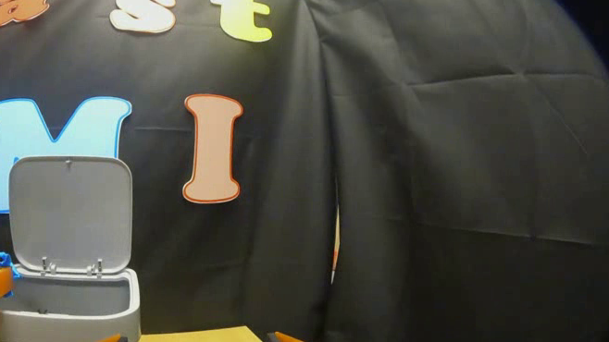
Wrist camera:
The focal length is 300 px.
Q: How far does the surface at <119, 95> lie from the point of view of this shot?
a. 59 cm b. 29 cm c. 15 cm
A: a. 59 cm
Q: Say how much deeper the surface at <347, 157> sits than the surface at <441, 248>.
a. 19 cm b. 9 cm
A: a. 19 cm
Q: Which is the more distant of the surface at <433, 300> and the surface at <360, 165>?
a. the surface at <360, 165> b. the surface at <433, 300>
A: a. the surface at <360, 165>
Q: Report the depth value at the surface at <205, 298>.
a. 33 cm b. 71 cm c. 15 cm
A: b. 71 cm
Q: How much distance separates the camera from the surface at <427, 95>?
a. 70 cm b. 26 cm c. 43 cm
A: a. 70 cm
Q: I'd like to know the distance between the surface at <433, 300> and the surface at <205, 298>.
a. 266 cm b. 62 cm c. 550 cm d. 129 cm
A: b. 62 cm
